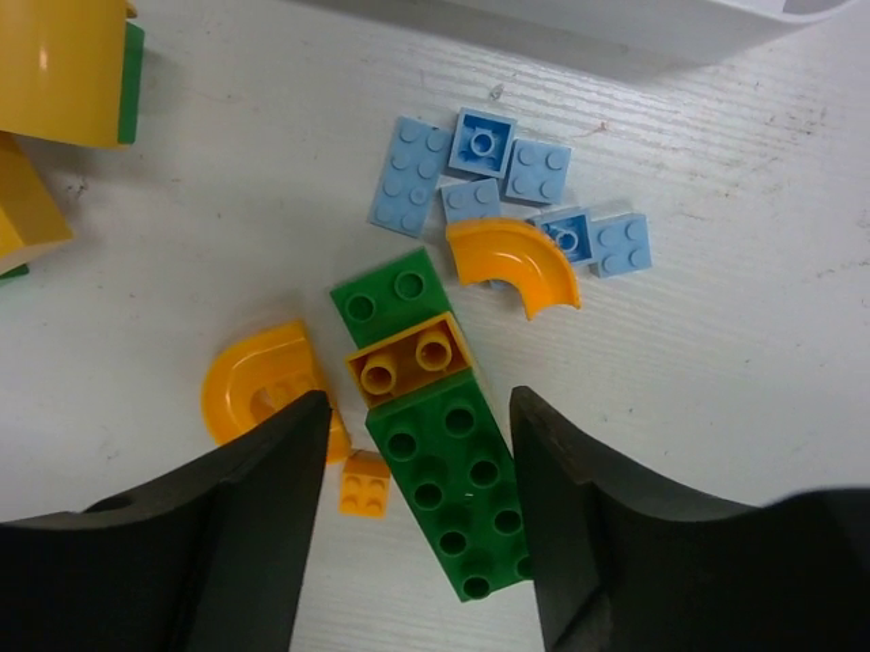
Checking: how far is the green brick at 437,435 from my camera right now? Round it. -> around 14 centimetres
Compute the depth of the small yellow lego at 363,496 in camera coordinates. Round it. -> around 18 centimetres
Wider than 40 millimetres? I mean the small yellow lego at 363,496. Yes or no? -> no
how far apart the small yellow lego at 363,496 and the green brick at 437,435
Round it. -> around 5 centimetres
